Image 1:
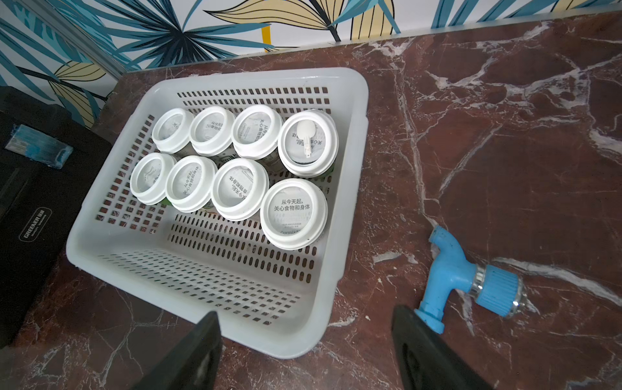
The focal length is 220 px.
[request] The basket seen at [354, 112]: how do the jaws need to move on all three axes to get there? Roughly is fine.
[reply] The three-part move needed to put the fingertips on the basket seen at [354, 112] is 5 centimetres right, 6 centimetres up and 17 centimetres forward.
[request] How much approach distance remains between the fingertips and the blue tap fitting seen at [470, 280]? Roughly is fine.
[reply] Only counting the approach direction, the blue tap fitting seen at [470, 280] is forward of the fingertip plane by 9 centimetres.
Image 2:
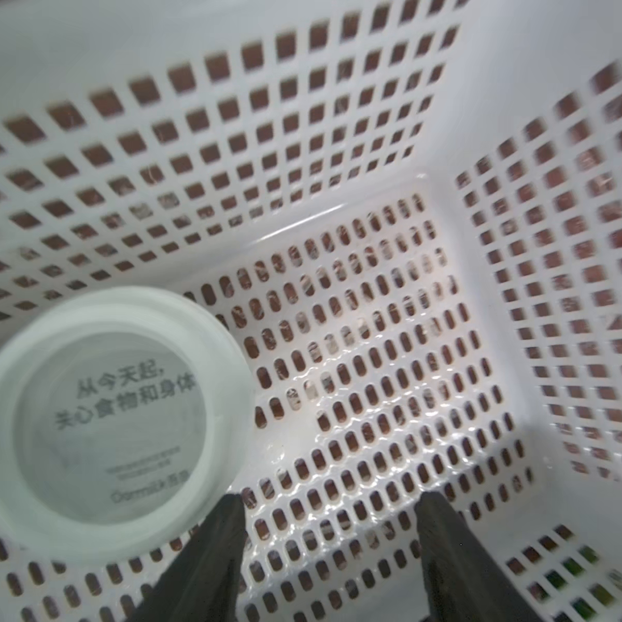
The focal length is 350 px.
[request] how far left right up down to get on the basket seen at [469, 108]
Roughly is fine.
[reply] For the TCP to aim directly at the basket seen at [469, 108], the required in-plane correction is 6 centimetres right and 9 centimetres up.
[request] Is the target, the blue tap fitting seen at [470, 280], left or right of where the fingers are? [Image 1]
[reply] Measured against the claw, the blue tap fitting seen at [470, 280] lies right.
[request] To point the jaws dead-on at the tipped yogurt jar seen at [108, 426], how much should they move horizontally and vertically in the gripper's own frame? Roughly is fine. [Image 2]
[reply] The lateral and vertical move bringing the gripper in line with the tipped yogurt jar seen at [108, 426] is 6 centimetres left and 2 centimetres up.
